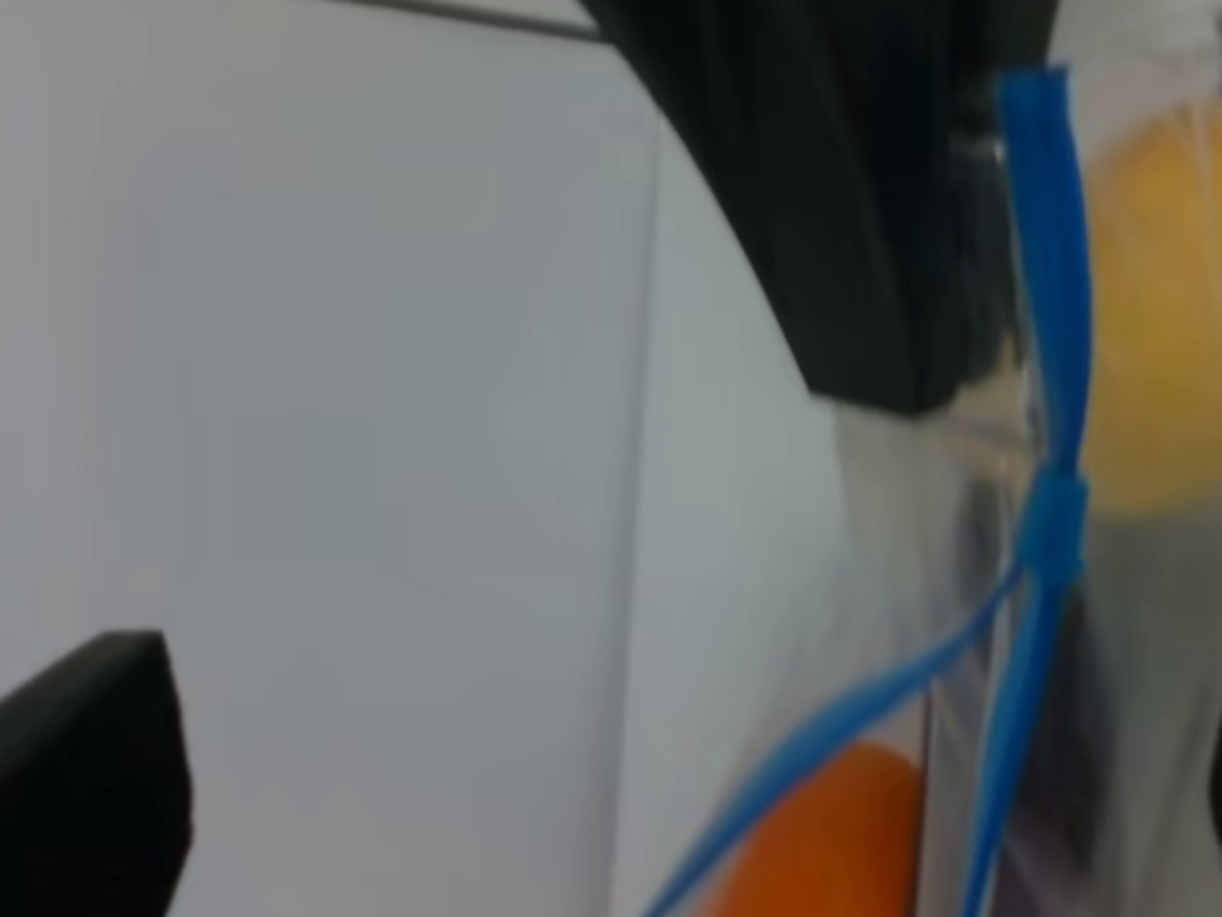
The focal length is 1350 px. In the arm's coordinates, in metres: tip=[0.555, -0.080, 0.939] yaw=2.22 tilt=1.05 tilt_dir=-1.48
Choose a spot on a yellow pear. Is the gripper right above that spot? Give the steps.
Yellow pear: at (1191, 192)
Where the gripper would land: right of the picture
Offset right in the picture ≈ -0.062 m
Offset up in the picture ≈ 0.080 m
Picture right, in the arm's axes = (cos(yaw), sin(yaw)) = (cos(2.22), sin(2.22)) = (-0.605, 0.797)
Picture up, in the arm's axes = (-sin(yaw), cos(yaw)) = (-0.797, -0.605)
Move = offset right × picture right + offset up × picture up = -0.062 × (-0.605, 0.797) + 0.080 × (-0.797, -0.605) = (-0.026, -0.098) m
New position = tip + move = (0.555, -0.080) + (-0.026, -0.098) = (0.529, -0.178) m
Distance to move = √((-0.026)² + (-0.098)²) = 0.101 m
Lined up (within 0.02 m)? 0.101 ≥ 0.02, so no
